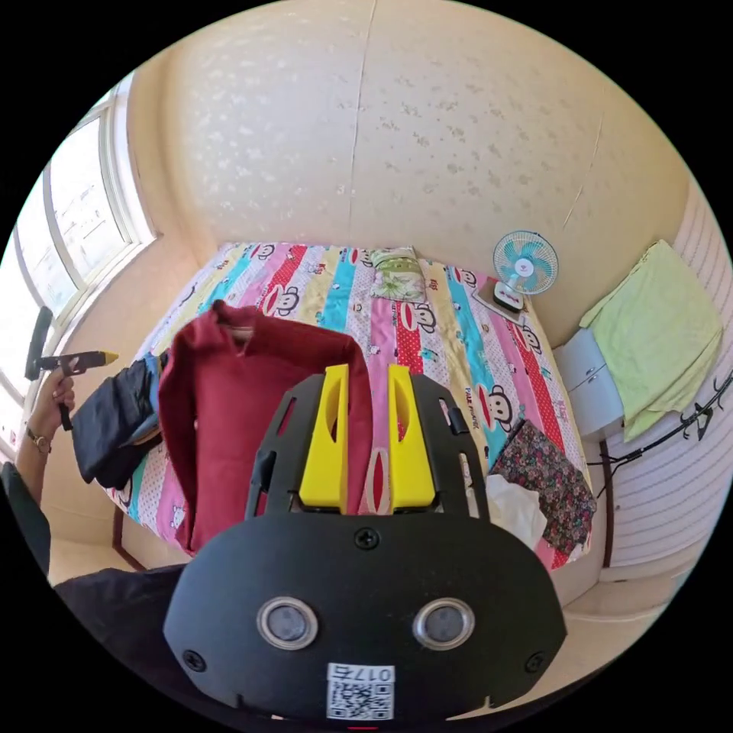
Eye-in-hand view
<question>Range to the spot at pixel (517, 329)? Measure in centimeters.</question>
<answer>About 108.1 centimeters</answer>
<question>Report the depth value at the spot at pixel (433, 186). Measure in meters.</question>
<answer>About 0.906 meters</answer>
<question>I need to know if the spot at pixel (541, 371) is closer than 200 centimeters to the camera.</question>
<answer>Yes</answer>
